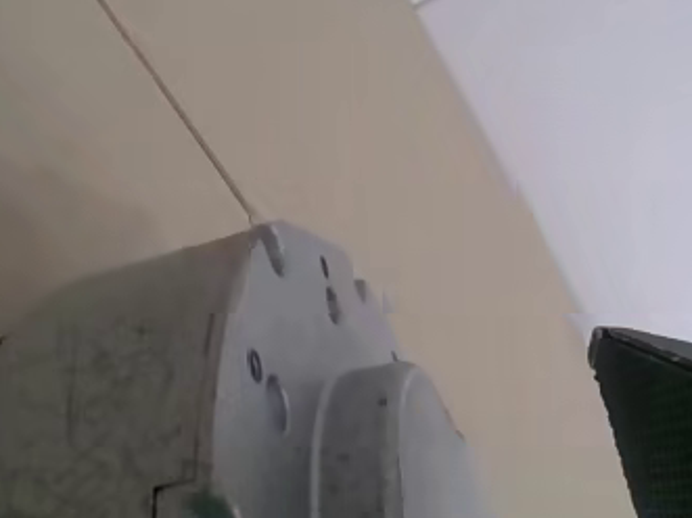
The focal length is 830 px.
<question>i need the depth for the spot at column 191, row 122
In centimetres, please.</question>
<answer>It's about 19.9 cm away.</answer>
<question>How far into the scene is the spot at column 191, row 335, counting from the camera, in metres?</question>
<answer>Somewhere near 0.070 m.</answer>
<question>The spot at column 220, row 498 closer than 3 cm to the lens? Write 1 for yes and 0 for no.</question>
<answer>0</answer>
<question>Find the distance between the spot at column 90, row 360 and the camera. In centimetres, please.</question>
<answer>Roughly 7.1 cm.</answer>
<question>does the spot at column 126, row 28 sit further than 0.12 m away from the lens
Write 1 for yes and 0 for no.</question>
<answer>1</answer>
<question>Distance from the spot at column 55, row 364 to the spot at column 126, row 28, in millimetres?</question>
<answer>Roughly 134 mm.</answer>
